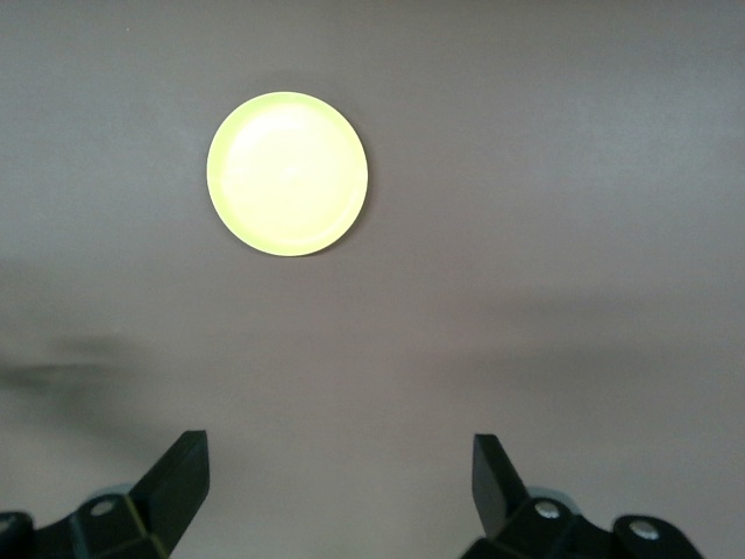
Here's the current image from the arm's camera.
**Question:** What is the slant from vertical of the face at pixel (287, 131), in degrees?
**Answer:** 87 degrees.

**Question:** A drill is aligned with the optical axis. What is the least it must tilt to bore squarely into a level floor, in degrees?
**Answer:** 9 degrees.

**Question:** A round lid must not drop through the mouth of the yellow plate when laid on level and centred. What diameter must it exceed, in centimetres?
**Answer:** 16.8 cm.

